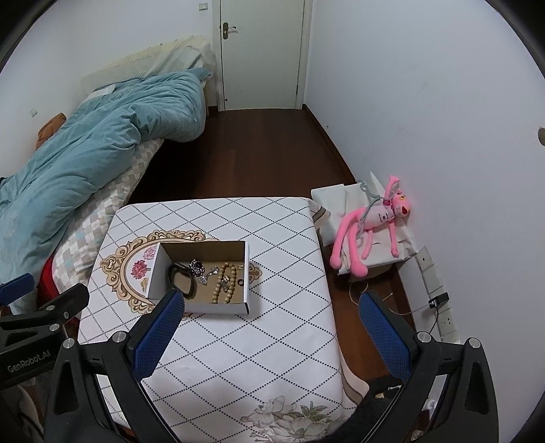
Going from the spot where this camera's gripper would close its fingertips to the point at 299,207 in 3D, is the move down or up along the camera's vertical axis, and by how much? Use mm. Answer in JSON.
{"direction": "up", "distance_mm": 99}

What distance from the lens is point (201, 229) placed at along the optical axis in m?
0.479

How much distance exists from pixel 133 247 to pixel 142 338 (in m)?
0.471

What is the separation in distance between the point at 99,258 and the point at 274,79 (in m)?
2.174

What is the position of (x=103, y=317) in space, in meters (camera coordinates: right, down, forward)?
(-0.368, 0.189, 0.321)

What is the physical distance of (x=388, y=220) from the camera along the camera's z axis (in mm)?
758

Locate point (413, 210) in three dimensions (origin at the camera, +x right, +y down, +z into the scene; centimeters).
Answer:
(56.0, -8.4, 69.1)

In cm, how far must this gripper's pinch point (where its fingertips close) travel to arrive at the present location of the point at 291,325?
26.4

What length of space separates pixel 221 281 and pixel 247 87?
2138mm

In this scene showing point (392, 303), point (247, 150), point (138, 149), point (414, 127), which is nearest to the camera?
point (414, 127)

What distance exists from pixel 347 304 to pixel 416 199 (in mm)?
519

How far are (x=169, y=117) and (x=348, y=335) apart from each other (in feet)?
4.033

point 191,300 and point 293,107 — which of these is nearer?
point 191,300

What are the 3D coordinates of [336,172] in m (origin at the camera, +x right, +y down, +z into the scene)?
(0.449, -0.411, 1.371)

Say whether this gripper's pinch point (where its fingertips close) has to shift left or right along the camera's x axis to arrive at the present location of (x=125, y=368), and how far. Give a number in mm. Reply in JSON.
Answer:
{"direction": "left", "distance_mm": 50}

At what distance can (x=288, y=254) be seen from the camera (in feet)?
1.466

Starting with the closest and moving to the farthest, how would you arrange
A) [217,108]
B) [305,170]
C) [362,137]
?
[362,137], [305,170], [217,108]

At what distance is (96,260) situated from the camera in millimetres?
403

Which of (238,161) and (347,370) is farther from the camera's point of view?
(238,161)

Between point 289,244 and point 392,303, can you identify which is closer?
point 289,244

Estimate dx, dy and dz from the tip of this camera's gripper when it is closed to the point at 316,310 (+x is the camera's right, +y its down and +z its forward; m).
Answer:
(0.085, 0.113, 0.242)

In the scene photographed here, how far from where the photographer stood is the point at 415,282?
2.248 feet

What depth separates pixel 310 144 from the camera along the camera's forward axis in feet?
5.186

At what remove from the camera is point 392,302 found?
79.6cm

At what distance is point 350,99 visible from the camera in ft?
3.416

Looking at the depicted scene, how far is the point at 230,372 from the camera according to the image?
0.972 ft

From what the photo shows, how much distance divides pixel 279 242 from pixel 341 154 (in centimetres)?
114.6
